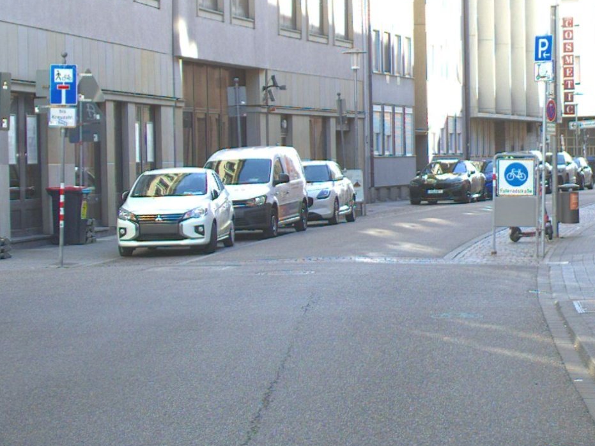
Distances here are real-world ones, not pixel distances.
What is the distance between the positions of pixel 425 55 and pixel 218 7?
24.0m

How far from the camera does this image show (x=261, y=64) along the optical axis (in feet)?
184

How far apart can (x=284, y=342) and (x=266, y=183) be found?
979 inches

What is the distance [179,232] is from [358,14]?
101ft

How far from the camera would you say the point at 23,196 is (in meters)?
37.6

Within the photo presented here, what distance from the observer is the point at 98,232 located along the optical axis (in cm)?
4012

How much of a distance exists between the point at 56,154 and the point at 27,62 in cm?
277

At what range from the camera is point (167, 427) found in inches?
508

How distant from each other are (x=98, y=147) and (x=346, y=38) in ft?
83.2

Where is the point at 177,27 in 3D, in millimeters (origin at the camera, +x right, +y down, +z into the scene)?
(-2678, -4330, 48925)

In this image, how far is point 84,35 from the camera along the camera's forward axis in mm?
41313

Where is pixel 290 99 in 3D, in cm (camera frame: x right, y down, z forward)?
(-18, -329, 5864)

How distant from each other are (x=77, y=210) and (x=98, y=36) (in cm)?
887

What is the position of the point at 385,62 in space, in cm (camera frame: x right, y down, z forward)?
(280, -506, 6952)

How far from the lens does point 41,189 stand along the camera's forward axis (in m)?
39.0

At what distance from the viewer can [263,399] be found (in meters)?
14.5

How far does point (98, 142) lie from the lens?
4107 cm

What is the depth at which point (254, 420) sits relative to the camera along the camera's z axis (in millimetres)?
13205
